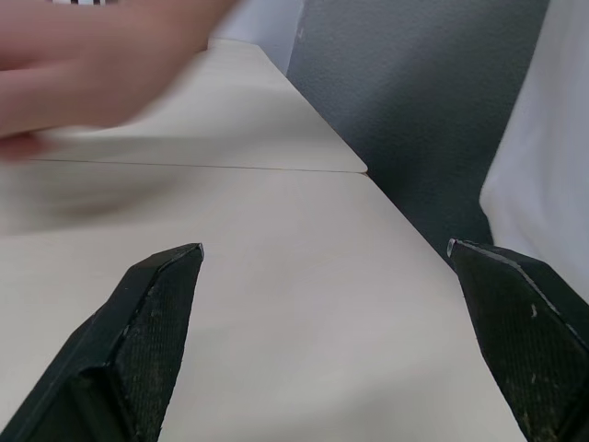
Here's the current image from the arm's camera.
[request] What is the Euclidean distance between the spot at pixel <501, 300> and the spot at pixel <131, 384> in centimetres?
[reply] Approximately 7.5 centimetres.
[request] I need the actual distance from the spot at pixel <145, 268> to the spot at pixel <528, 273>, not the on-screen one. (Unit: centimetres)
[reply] Approximately 7.8 centimetres.
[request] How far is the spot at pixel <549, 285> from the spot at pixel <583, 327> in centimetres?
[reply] Approximately 1.0 centimetres.
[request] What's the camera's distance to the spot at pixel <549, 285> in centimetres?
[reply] Approximately 6.8 centimetres.
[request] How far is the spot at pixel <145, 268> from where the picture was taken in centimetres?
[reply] Approximately 7.5 centimetres.
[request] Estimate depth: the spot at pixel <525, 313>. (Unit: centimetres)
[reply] Approximately 7.0 centimetres.
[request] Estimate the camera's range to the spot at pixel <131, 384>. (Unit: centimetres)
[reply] Approximately 6.1 centimetres.
